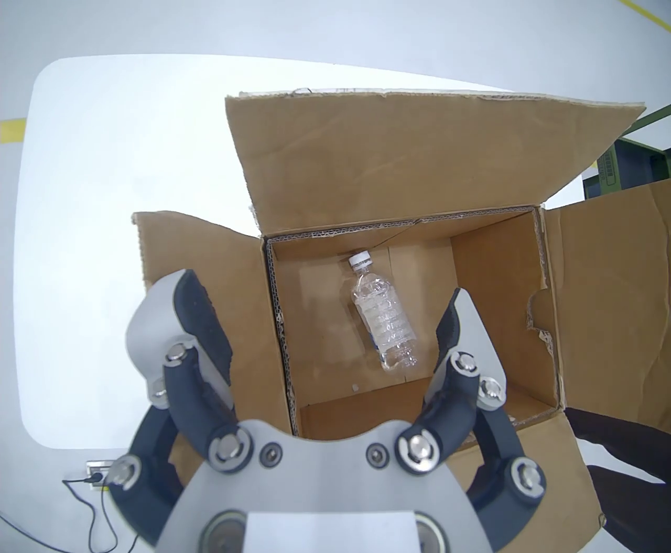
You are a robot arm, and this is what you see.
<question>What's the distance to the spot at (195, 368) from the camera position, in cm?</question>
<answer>7.9 cm</answer>
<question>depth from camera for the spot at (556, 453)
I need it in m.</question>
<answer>0.236 m</answer>
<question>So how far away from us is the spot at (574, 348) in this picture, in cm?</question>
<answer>25.2 cm</answer>
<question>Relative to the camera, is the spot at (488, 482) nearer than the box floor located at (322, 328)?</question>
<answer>yes</answer>
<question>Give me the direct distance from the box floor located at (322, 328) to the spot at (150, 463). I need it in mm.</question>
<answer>313 mm</answer>
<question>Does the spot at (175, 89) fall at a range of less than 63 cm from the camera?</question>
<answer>yes</answer>
